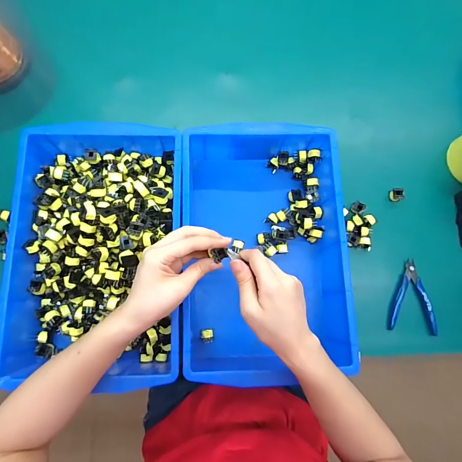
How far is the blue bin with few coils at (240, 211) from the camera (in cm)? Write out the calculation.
Edges: (270, 124), (270, 387)
Real size: about 41.0 cm
Size in pixels = 387 - 124 = 263 px
Focal length: about 300 px
Depth = focal length * real size / size in pixels = 300 * 41.0 / 263 = 46.8 cm
